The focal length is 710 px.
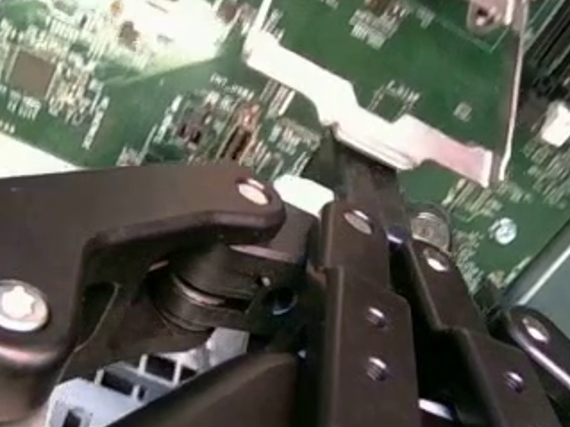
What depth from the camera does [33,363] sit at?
0.219 ft

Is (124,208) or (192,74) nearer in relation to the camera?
(124,208)

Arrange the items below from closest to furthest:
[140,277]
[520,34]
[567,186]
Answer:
[140,277] → [520,34] → [567,186]

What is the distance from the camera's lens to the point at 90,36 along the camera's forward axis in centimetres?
19.2

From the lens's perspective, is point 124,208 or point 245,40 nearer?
point 124,208

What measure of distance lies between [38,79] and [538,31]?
138 millimetres

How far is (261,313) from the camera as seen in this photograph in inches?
4.56

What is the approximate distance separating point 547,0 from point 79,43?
0.413ft

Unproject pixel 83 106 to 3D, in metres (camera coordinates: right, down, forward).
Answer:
(-0.058, -0.031, 0.203)

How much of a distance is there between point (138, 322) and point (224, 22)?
106mm

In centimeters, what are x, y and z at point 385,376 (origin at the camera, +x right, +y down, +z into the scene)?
(1.2, 1.9, 8.3)

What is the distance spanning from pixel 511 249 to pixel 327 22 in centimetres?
9.6

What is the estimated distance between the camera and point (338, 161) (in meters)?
0.151

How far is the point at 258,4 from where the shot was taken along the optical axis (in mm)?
187

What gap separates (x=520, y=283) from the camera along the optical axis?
0.231 m

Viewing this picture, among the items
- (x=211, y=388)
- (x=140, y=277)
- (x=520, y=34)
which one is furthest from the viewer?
(x=520, y=34)

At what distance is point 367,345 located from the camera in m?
0.086

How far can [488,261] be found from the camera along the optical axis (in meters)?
0.229

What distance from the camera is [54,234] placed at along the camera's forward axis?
0.082m

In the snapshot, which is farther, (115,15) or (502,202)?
(502,202)

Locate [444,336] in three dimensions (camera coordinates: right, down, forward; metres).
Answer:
(0.023, 0.018, 0.103)

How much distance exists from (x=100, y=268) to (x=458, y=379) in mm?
50
